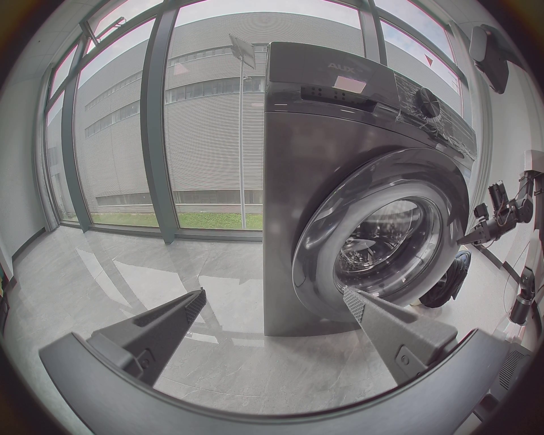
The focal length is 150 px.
From the lens, point x=241, y=149 is about 88.6 cm away.
Seen from the camera, point x=169, y=235 lies further off than point x=256, y=271 by about 17.3 cm.
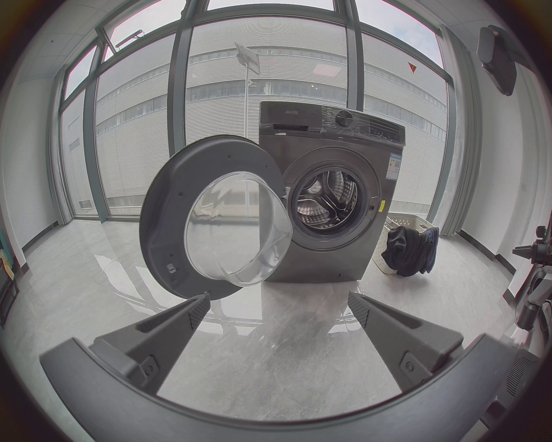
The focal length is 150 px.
From the lens, point x=214, y=186 is about 29.1 cm away.
Seen from the camera, point x=260, y=321 lies further off than point x=205, y=173 by about 31.1 cm.
